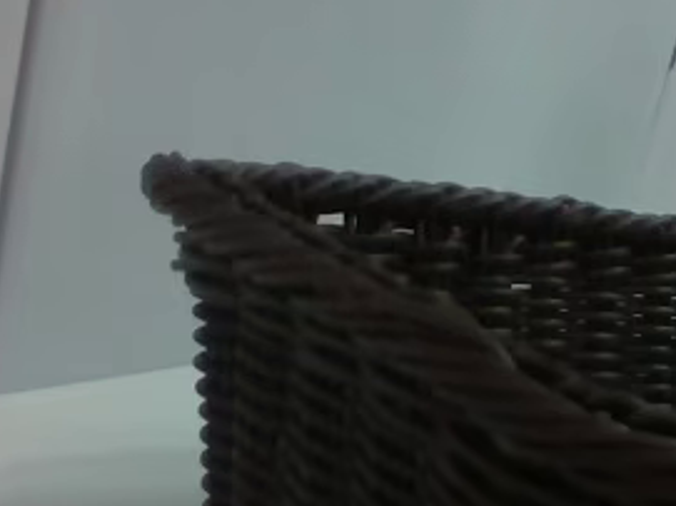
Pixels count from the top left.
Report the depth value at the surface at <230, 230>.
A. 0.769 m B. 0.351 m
B
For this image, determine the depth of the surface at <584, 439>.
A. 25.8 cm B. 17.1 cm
A
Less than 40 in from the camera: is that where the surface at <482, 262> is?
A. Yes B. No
A
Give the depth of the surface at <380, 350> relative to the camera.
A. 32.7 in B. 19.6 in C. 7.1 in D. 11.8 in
D
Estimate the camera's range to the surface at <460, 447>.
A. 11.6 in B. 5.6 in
A
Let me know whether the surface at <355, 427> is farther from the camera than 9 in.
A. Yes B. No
A
